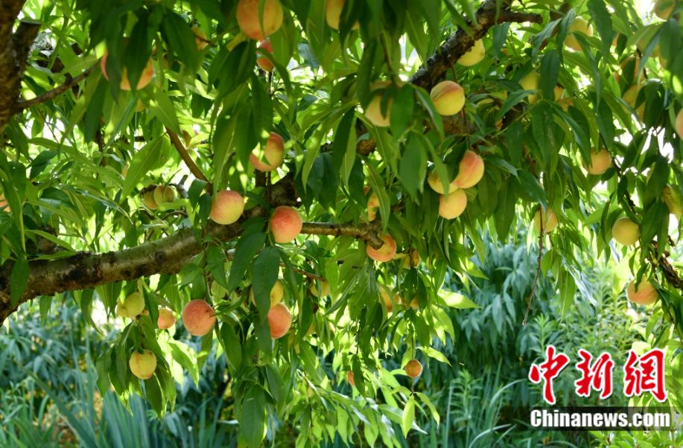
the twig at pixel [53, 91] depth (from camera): 216 cm
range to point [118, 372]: 305 cm
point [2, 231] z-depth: 252 cm
